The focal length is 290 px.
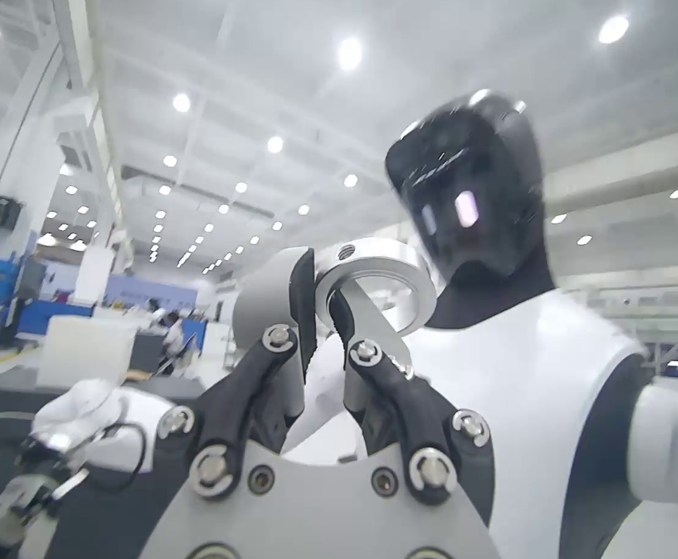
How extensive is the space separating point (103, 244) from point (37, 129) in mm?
2617

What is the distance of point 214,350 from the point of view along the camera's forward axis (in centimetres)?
650.0

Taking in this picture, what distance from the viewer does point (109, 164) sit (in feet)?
19.674

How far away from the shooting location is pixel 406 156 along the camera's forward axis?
0.371 m

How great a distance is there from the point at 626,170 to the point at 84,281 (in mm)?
9881

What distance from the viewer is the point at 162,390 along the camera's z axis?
1.091 meters

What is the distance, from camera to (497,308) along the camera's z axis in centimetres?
33.5

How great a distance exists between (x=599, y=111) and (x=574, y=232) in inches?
94.37

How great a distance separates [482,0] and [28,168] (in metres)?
7.095

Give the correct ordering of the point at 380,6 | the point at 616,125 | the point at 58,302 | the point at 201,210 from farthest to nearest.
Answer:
the point at 201,210 → the point at 58,302 → the point at 616,125 → the point at 380,6

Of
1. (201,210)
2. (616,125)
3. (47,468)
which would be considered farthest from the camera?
(201,210)

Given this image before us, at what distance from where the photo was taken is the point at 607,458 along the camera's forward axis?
213 millimetres

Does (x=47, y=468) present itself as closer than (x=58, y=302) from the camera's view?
Yes

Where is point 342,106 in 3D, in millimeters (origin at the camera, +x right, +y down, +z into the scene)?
(51, -2741, 4547)

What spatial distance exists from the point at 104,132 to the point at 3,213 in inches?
97.60

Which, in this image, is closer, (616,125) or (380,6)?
(380,6)

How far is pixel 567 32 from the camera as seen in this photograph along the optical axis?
3087 millimetres

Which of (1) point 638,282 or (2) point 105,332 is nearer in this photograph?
(2) point 105,332

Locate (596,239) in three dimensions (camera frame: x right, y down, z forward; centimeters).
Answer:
(497.5, -77.5, 561.5)

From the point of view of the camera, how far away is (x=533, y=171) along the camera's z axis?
329 mm

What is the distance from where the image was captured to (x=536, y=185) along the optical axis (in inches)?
13.08

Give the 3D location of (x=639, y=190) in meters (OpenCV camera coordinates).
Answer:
(4.329, -1.284, 4.060)

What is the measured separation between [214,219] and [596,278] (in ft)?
29.198
